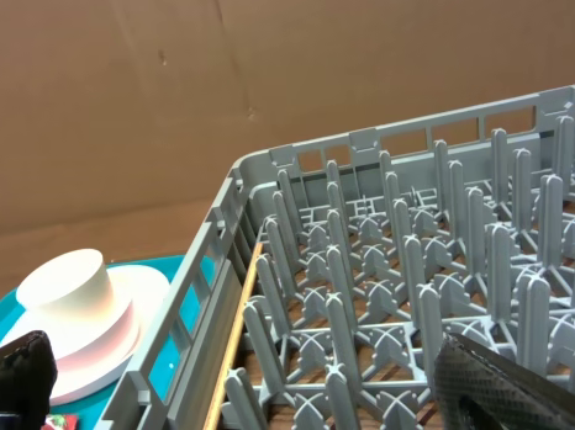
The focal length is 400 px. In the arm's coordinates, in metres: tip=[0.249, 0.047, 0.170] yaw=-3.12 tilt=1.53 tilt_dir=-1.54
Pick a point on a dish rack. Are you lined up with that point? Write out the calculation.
Dish rack: pixel (470, 239)
Going straight down, the gripper lands: below the image
Offset right in the image: about 0.151 m
Offset up in the image: about 0.207 m
Image right, in the arm's axes = (cos(yaw), sin(yaw)) = (cos(-3.12), sin(-3.12)) = (-1.000, -0.022)
Image up, in the arm's axes = (-sin(yaw), cos(yaw)) = (0.022, -1.000)
Move = offset right * image right + offset up * image up = 0.151 * (-1.000, -0.022) + 0.207 * (0.022, -1.000) = (-0.146, -0.210) m
New position = tip + move = (0.249, 0.047) + (-0.146, -0.210) = (0.103, -0.163) m
Distance to move = sqrt((-0.146)^2 + (-0.210)^2) = 0.256 m
Lined up (within 0.02 m)? 0.256 >= 0.02, so no
